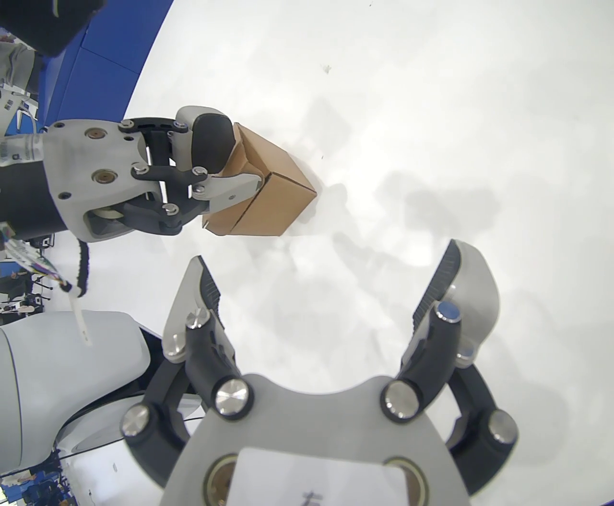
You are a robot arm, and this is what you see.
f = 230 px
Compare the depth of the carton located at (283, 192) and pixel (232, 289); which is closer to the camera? carton located at (283, 192)
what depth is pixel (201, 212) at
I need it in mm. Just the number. 153
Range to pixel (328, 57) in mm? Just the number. 269
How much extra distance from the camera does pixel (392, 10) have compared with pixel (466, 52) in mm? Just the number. 33
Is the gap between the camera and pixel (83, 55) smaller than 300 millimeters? no
